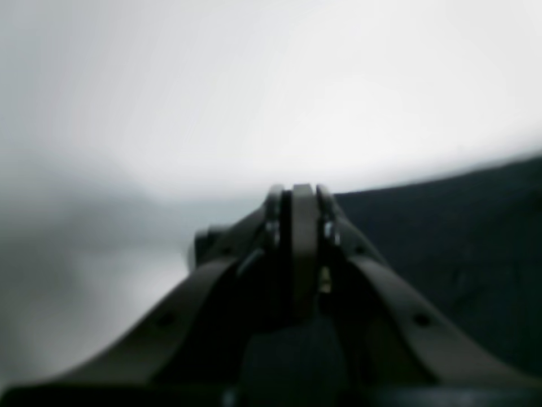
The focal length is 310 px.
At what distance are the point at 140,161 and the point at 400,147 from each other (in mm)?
196

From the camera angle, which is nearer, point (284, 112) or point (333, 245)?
point (333, 245)

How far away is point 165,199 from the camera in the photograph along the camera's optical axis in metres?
0.228

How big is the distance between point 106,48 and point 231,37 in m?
0.097

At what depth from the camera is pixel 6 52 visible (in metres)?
0.251

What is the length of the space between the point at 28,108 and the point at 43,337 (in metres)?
0.165

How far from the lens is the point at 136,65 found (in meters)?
0.246

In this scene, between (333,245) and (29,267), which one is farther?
(29,267)

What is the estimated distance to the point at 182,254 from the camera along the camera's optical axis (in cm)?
22.0

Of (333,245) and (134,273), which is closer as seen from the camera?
(333,245)

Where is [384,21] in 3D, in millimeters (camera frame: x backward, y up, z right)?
(-249, 152, 95)

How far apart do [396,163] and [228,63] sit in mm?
153

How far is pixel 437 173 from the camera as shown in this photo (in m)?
0.223

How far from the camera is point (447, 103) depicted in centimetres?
23.7

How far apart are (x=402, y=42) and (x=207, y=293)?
0.263 meters

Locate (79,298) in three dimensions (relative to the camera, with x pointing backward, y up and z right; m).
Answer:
(-0.217, -0.064, -0.129)

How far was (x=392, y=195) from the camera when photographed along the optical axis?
215mm

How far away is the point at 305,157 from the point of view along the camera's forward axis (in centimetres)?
23.1

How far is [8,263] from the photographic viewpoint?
222 mm

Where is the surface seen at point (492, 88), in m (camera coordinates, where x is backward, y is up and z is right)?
(-0.239, 0.095, 0.183)

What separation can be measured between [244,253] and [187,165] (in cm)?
16.0
